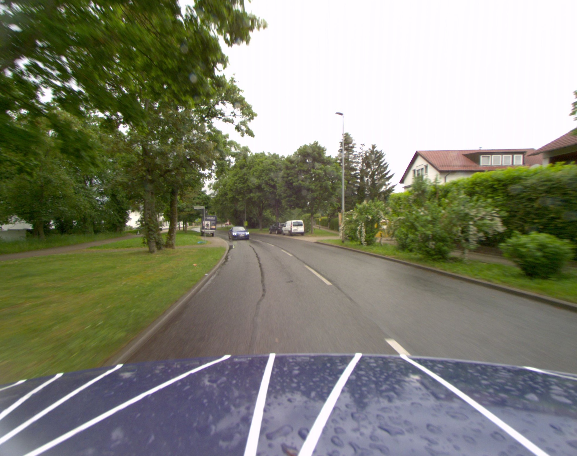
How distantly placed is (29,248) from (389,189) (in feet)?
140

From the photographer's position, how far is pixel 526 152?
101ft

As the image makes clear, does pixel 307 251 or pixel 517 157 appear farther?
pixel 517 157

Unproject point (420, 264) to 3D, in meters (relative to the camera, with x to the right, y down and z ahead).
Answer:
(4.54, 1.26, 9.17)

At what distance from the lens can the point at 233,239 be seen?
2654 cm

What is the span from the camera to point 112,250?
57.2 ft

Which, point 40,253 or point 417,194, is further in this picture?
point 40,253

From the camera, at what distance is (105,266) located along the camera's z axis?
29.9 ft

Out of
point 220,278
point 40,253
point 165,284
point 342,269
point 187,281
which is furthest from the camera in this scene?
point 40,253

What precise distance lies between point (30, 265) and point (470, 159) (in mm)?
40849

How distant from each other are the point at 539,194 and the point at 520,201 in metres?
0.70

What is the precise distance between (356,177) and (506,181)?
3428cm

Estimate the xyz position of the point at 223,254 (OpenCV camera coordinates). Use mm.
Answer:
(-3586, 1418, 13619)

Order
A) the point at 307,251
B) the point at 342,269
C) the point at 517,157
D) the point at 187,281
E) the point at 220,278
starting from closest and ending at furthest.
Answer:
the point at 187,281, the point at 220,278, the point at 342,269, the point at 307,251, the point at 517,157

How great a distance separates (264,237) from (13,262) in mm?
22232

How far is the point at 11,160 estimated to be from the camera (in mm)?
10726

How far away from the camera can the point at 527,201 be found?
28.9 ft

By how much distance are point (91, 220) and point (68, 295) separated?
1204 inches

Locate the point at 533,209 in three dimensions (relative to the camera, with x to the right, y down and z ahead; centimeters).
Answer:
(765, -59, 850)

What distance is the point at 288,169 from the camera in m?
29.4

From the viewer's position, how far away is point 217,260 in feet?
36.0

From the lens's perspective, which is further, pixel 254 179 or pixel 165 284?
pixel 254 179

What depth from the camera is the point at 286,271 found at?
8713 mm
